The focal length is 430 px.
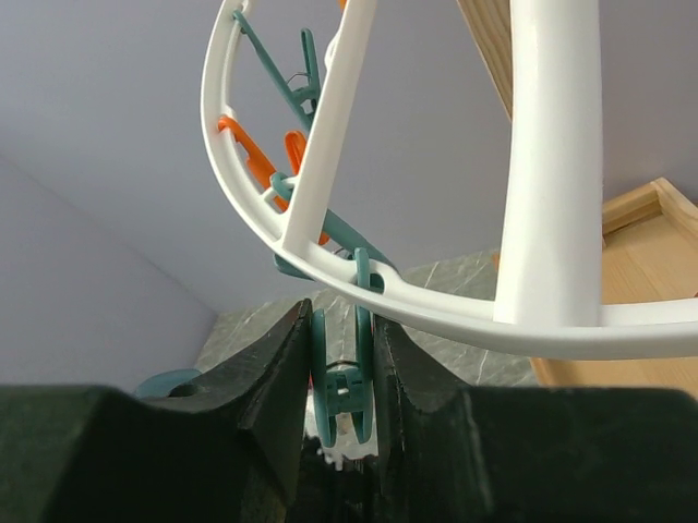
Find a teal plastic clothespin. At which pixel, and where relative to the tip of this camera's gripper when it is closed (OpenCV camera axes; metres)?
(344, 381), offset (0.001, 0.020, -0.016)

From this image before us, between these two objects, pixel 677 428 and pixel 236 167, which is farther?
pixel 236 167

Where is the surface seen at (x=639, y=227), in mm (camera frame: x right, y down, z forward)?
(376, -42, 565)

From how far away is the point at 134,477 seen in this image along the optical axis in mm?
40

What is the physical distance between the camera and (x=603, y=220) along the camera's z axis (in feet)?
1.847

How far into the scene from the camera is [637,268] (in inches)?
20.89

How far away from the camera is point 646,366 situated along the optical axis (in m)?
0.455

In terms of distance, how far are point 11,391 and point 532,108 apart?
4.89 inches

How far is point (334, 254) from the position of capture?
13.5 cm

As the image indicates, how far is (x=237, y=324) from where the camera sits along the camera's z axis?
1.026 m

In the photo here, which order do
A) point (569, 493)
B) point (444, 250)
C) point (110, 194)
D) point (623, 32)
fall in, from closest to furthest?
point (569, 493) → point (623, 32) → point (444, 250) → point (110, 194)

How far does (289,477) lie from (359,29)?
0.160m

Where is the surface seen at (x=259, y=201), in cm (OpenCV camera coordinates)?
(-3.7, -2.2, 16.0)

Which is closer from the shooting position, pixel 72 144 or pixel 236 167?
pixel 236 167

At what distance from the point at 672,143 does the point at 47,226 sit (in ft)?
3.492

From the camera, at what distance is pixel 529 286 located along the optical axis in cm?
10.4

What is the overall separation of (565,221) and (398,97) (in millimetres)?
481

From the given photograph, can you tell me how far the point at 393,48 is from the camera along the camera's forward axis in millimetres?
498
